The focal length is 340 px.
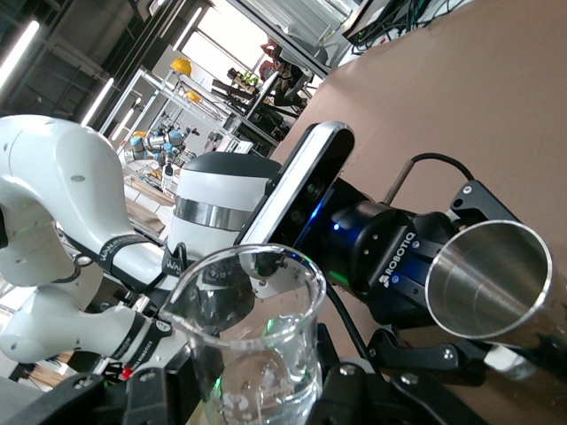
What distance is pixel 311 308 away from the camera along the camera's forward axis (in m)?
0.12

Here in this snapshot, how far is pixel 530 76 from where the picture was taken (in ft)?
1.40

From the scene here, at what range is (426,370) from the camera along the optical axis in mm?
184

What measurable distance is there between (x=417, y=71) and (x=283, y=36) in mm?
795

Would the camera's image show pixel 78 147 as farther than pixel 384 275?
Yes

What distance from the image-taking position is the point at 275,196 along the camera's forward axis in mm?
212

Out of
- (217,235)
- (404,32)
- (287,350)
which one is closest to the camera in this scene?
(287,350)

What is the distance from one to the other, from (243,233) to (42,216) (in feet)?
1.90

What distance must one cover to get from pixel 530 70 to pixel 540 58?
0.02m

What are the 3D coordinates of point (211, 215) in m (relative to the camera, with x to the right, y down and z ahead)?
(-0.068, 0.001, 0.313)

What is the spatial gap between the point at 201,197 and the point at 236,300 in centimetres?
18.4

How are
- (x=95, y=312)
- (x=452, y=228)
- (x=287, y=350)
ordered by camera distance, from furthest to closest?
(x=95, y=312) → (x=452, y=228) → (x=287, y=350)

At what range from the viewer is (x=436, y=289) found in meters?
0.17

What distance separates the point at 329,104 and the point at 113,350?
94.1 cm

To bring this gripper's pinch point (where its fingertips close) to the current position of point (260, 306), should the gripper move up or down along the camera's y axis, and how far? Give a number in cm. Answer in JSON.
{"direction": "up", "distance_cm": 1.8}

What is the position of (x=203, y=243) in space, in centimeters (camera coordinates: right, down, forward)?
(-7.6, 2.8, 31.9)

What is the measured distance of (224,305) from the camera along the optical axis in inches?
5.75

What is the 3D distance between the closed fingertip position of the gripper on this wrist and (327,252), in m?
0.08

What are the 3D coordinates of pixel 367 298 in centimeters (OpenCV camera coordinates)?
(5.3, 5.5, 22.0)

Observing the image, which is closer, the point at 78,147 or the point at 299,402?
the point at 299,402

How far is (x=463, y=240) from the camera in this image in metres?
0.17

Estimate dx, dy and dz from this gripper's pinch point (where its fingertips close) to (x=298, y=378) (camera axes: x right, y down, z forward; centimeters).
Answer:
(1.5, 0.0, -4.0)

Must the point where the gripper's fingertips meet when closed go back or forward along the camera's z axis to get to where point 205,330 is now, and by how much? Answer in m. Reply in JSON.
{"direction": "back", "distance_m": 0.026}

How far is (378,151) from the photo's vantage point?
0.66 meters

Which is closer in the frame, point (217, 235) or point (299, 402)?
point (299, 402)

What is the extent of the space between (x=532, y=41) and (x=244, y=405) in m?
0.57

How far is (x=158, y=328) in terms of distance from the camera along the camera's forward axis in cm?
78.8
